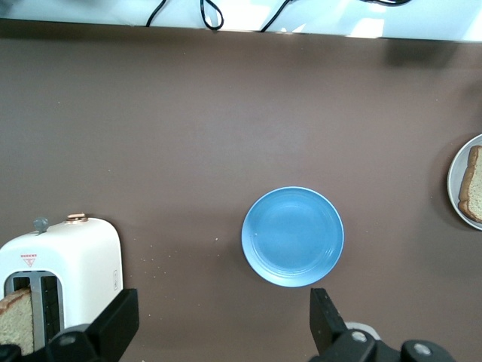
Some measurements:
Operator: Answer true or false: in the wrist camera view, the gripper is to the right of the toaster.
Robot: True.
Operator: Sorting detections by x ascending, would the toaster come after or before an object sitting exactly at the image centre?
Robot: Before.
